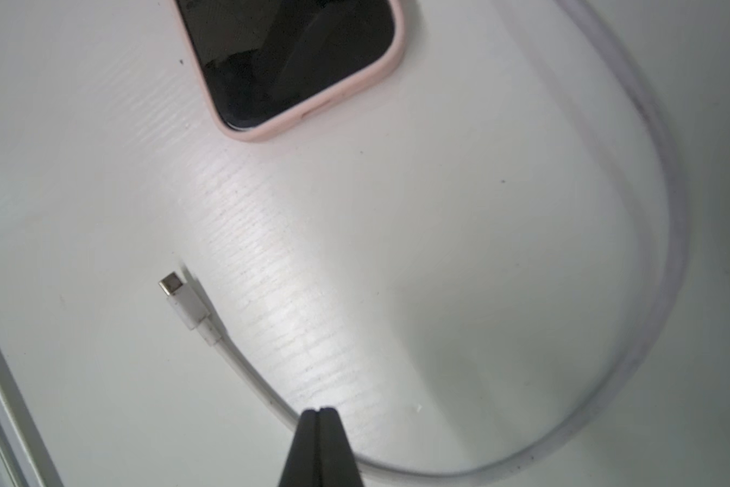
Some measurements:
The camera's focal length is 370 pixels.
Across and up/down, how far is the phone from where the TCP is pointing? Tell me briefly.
Needs 12 millimetres left and 96 millimetres up to point at the phone.
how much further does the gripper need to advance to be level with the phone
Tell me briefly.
Around 91 millimetres forward.
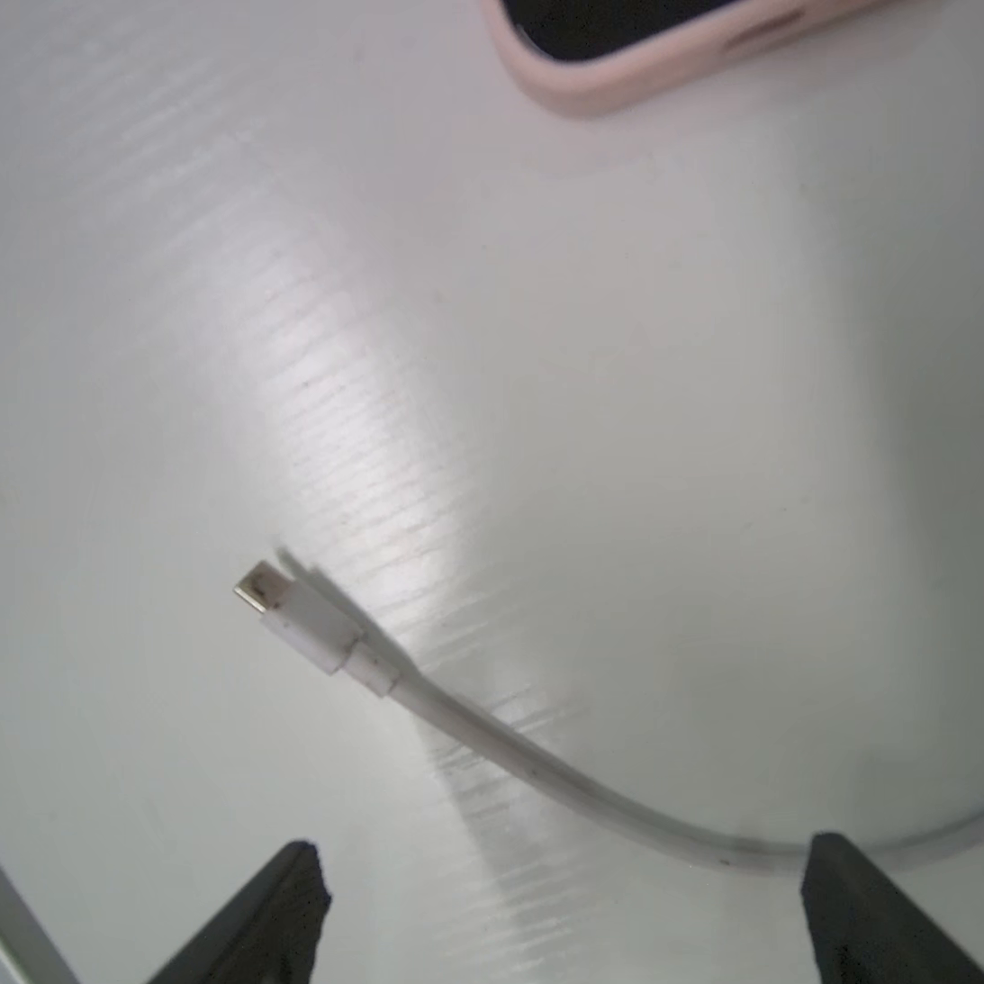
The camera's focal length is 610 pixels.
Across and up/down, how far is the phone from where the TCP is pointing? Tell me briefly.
Needs 5 millimetres right and 108 millimetres up to point at the phone.
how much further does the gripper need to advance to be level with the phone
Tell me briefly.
Around 54 millimetres forward.
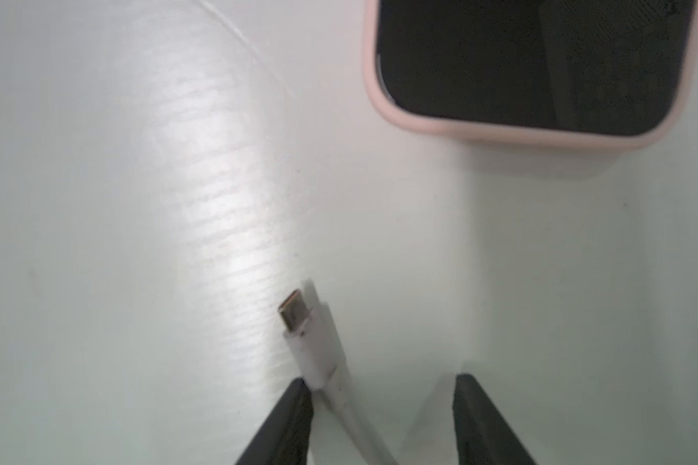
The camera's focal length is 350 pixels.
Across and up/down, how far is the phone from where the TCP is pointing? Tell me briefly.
Needs 36 millimetres right and 90 millimetres up to point at the phone.
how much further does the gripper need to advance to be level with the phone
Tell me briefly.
Around 30 millimetres forward.
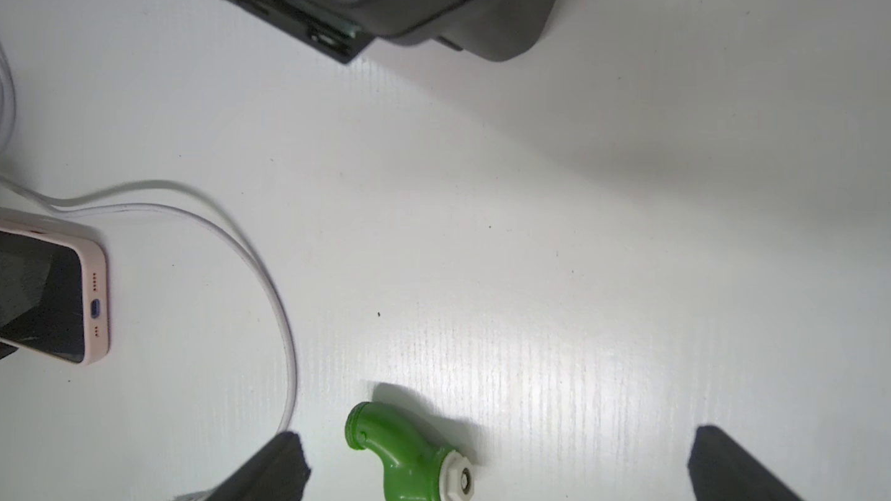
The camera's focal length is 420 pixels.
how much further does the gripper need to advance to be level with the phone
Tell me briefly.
Around 168 millimetres forward.
